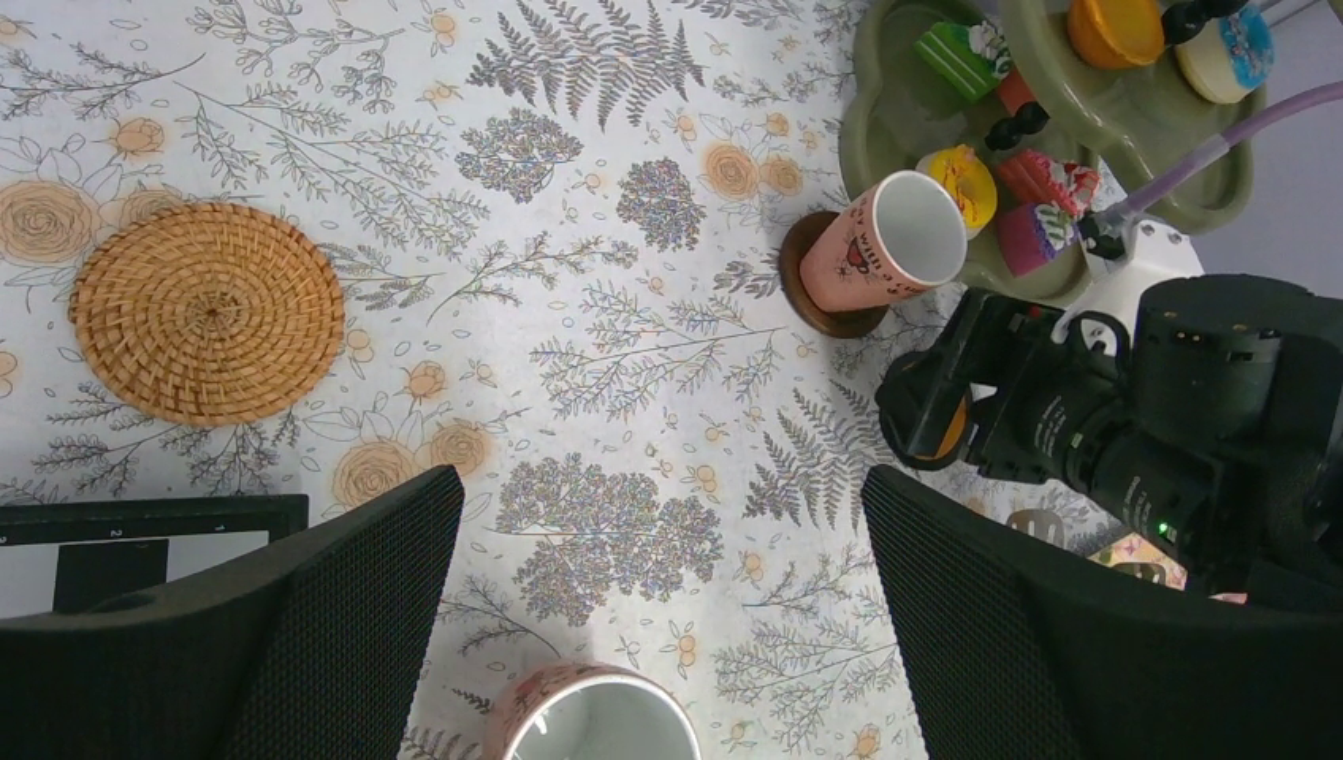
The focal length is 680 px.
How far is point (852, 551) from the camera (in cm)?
43.5
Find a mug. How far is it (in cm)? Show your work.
Position in the image: (892, 273)
Opposite edges: (802, 278), (961, 211)
Apparent span = sqrt((961 - 802)**2 + (278 - 211)**2) = 173 px
True span ~ 10.0 cm
Depth = focal length * true span / apparent span = 680 * 10.0 / 173 = 39.3 cm
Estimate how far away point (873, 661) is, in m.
0.426
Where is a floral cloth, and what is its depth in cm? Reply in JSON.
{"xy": [547, 162], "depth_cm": 40.0}
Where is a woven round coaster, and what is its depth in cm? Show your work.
Position in the image: (208, 304)
Opposite edges: (159, 214), (260, 417)
Apparent span = sqrt((260 - 159)**2 + (417 - 214)**2) = 227 px
True span ~ 10.5 cm
Depth = focal length * true span / apparent span = 680 * 10.5 / 227 = 31.5 cm
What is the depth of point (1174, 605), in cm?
7.2
